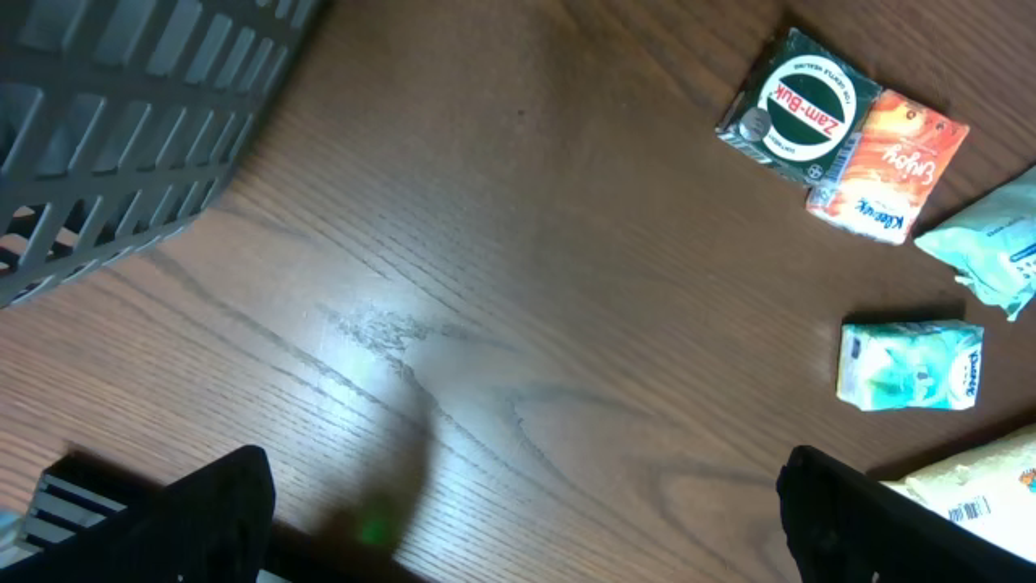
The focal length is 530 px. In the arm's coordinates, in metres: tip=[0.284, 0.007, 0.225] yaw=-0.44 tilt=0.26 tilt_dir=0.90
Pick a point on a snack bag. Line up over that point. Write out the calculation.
Snack bag: at (871, 200)
Spot straight below the gripper: (496, 270)
Offset right in the image ≈ 0.211 m
Offset up in the image ≈ 0.046 m
Image right, in the arm's axes = (cos(yaw), sin(yaw)) = (cos(-0.44), sin(-0.44)) = (0.905, -0.426)
Image up, in the arm's axes = (-sin(yaw), cos(yaw)) = (0.426, 0.905)
Move = offset right × image right + offset up × image up = 0.211 × (0.905, -0.426) + 0.046 × (0.426, 0.905) = (0.211, -0.048) m
Goal = tip + move = (0.284, 0.007) + (0.211, -0.048) = (0.495, -0.041) m
Length of the move = √(0.211² + (-0.048)²) = 0.216 m
Lined up before moving (within 0.02 m)? 0.216 ≥ 0.02, so no
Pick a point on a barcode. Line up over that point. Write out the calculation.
Barcode: at (973, 509)
Spot straight below the gripper: (496, 270)
Offset right in the image ≈ 0.342 m
Offset up in the image ≈ -0.172 m
Image right, in the arm's axes = (cos(yaw), sin(yaw)) = (cos(-0.44), sin(-0.44)) = (0.905, -0.426)
Image up, in the arm's axes = (-sin(yaw), cos(yaw)) = (0.426, 0.905)
Move = offset right × image right + offset up × image up = 0.342 × (0.905, -0.426) + (-0.172) × (0.426, 0.905) = (0.236, -0.301) m
Goal = tip + move = (0.284, 0.007) + (0.236, -0.301) = (0.520, -0.294) m
Length of the move = √(0.236² + (-0.301)²) = 0.382 m
Lined up before moving (within 0.02 m)? 0.382 ≥ 0.02, so no
